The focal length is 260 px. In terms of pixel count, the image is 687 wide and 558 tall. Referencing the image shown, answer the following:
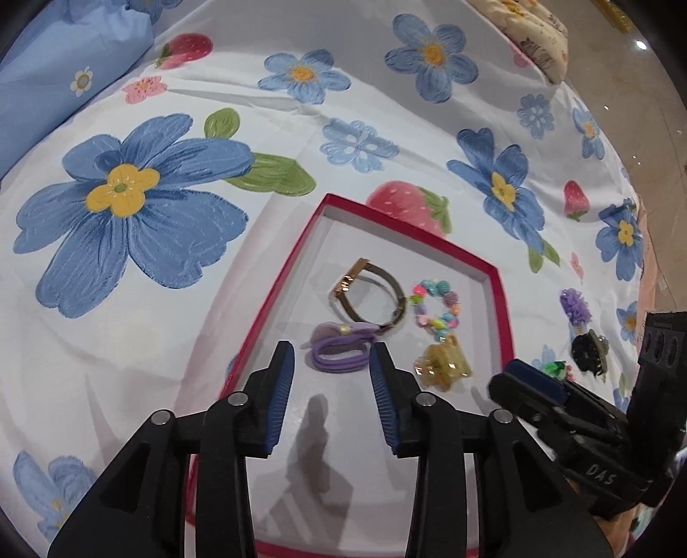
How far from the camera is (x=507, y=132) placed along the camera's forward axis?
0.38 m

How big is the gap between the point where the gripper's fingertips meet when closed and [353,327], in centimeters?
4.7

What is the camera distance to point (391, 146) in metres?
0.35

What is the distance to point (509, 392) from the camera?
11.8cm

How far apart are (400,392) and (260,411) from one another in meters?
0.05

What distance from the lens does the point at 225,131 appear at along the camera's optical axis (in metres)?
0.27

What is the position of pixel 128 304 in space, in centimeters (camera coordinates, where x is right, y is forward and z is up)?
(-14.2, 14.5, -1.5)

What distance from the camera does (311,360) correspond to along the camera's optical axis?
170 millimetres

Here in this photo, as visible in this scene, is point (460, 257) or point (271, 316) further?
point (460, 257)

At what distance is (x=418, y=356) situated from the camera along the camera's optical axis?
19.8 centimetres

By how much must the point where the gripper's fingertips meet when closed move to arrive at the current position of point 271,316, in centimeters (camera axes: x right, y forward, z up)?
(-4.1, 4.9, 1.1)

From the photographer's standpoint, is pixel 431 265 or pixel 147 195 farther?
pixel 431 265

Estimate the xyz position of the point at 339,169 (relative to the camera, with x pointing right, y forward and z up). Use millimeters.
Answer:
(10, 315, 143)

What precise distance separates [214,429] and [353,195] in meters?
0.28

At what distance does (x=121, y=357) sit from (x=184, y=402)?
0.169ft

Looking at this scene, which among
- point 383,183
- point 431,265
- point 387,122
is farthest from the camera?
point 387,122

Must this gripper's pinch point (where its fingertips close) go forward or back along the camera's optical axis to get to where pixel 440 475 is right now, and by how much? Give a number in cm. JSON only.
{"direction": "back", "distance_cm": 8.4}

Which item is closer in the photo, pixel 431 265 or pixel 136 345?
pixel 136 345

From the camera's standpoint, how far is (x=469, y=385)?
0.19 meters

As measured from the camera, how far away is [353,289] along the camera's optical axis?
8.61 inches

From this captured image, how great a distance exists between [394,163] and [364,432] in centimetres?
33.0

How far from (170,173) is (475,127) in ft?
1.64

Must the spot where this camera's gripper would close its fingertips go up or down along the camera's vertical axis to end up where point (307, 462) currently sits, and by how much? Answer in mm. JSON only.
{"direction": "down", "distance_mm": 72}

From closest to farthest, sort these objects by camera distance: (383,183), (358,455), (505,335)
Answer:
(358,455) → (505,335) → (383,183)

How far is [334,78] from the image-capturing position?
1.097ft

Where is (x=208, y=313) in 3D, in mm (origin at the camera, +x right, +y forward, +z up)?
(-84, 168, -21)

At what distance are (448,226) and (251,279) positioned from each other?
0.24 metres
